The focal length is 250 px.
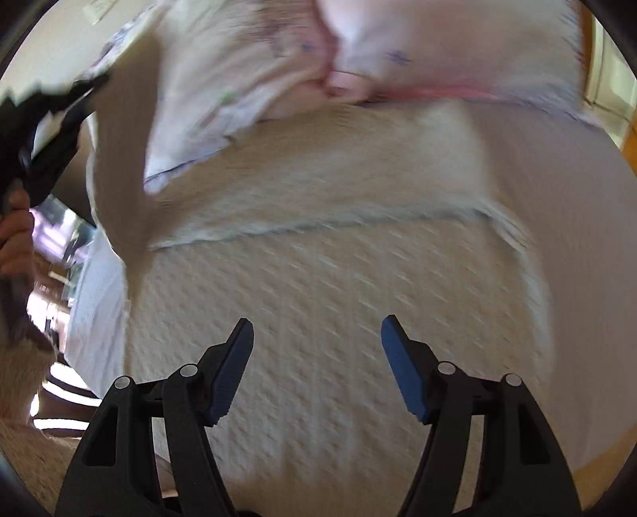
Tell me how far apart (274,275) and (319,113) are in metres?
0.225

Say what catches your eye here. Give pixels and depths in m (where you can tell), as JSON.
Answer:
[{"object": "pale floral garment", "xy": [247, 71], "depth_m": 0.254}, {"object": "white bed cover", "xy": [577, 238]}]

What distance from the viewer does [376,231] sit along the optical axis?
19.1 centimetres

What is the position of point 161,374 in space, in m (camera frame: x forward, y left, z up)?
(0.198, 0.164, -0.119)

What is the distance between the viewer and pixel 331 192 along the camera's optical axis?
221mm

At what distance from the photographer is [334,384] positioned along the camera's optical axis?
0.502ft

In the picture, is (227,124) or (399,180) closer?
(399,180)

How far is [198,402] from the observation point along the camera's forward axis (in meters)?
0.064

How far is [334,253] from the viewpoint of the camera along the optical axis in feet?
0.639

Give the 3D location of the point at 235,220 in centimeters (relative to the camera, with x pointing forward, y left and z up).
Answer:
(24.7, 8.7, 4.2)

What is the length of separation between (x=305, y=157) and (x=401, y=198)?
0.119 metres

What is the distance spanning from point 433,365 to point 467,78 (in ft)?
1.168

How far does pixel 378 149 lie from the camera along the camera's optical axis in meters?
0.226

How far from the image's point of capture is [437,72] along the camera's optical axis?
224 millimetres

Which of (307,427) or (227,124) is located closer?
(307,427)

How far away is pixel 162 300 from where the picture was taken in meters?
0.240

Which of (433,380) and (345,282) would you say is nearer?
(433,380)

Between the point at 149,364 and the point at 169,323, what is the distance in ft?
0.190
